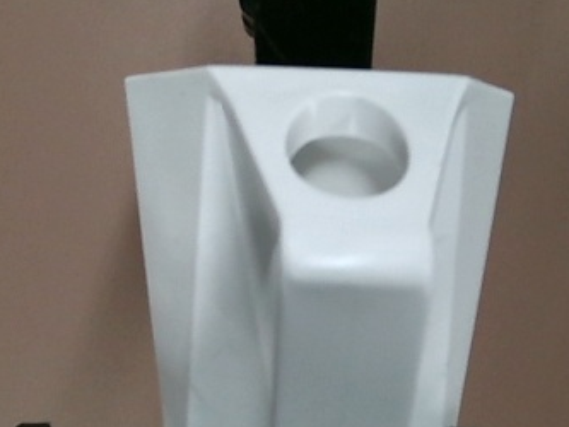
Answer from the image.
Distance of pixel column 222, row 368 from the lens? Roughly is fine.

13 cm.

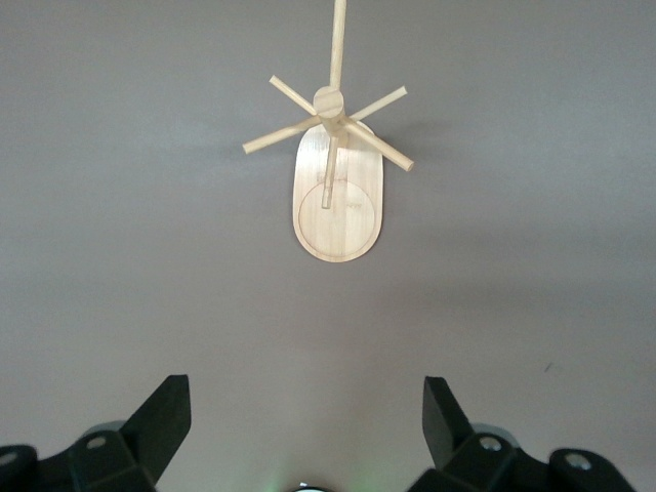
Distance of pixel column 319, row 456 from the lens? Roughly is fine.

70 cm.

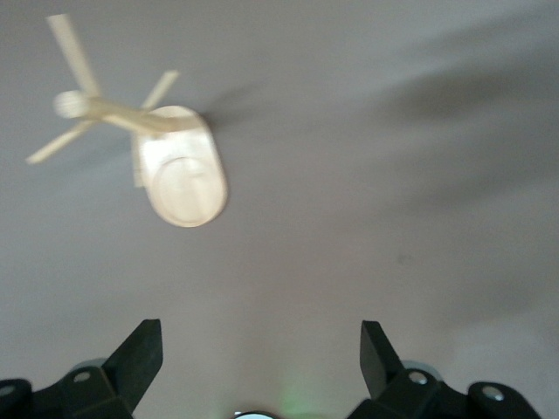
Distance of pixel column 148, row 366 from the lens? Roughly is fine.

14 cm.

